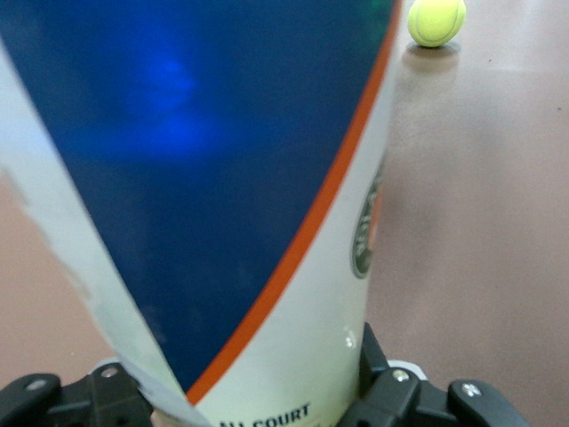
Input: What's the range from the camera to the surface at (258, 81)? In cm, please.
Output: Roughly 5.2cm
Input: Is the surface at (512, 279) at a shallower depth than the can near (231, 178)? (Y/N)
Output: N
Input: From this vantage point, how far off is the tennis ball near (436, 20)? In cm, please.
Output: Roughly 41.8cm
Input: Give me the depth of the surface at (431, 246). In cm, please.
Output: Roughly 21.5cm
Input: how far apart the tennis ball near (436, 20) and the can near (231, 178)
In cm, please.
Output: Roughly 47.1cm
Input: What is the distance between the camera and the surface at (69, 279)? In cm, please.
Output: Roughly 22.2cm
